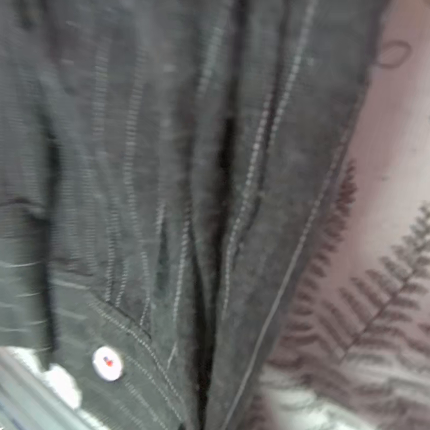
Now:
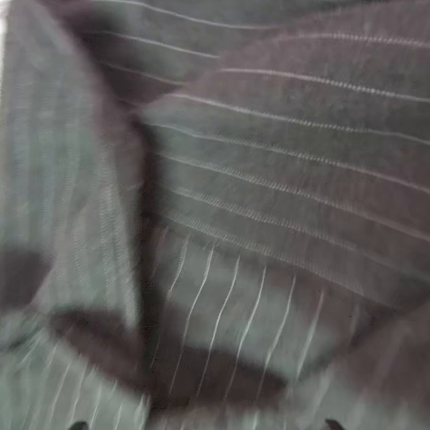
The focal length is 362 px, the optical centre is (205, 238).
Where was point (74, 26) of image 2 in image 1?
out of view
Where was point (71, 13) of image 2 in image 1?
out of view
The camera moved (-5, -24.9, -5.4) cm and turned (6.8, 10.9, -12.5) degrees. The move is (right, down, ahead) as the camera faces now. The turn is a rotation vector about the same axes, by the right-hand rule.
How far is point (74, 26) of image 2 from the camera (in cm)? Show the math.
Match in image 1: out of view, so can't triangulate
Depth ≈ 17.1 cm
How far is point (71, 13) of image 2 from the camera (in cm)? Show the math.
Match in image 1: out of view, so can't triangulate
Depth ≈ 17.1 cm
